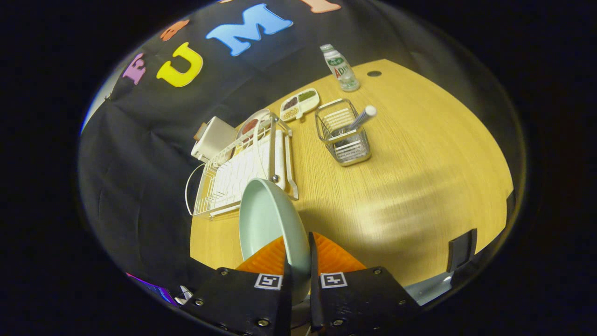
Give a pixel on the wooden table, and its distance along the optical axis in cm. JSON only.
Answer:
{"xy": [420, 177], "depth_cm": 20.4}

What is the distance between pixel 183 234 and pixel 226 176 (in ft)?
2.39

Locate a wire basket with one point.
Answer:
(343, 133)

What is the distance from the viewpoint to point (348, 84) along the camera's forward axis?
371 mm

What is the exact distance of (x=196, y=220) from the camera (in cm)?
60.0

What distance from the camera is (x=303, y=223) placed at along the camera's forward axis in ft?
0.94

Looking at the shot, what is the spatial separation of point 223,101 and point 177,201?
0.80 meters

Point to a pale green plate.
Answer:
(265, 219)

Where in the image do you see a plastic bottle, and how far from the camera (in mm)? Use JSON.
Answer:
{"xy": [341, 67], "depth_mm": 315}

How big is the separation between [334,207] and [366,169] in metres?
0.10

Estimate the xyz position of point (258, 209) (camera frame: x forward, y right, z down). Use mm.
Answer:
(234, -73, 65)

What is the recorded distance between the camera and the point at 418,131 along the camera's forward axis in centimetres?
23.9

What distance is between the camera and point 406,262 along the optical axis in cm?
14.7

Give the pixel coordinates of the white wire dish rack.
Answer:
(243, 173)

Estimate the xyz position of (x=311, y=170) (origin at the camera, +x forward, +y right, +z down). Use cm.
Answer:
(34.6, 1.9, -1.1)

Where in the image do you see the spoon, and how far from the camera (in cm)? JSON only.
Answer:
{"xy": [362, 119], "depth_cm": 16.9}

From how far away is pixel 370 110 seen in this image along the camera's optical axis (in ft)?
0.46

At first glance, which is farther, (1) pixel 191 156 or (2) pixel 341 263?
(1) pixel 191 156

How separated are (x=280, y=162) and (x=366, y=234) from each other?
10.05 inches

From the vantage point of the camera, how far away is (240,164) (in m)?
0.50

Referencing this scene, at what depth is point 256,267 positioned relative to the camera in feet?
0.27

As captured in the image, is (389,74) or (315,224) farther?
(389,74)

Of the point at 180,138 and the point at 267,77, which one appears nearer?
the point at 267,77
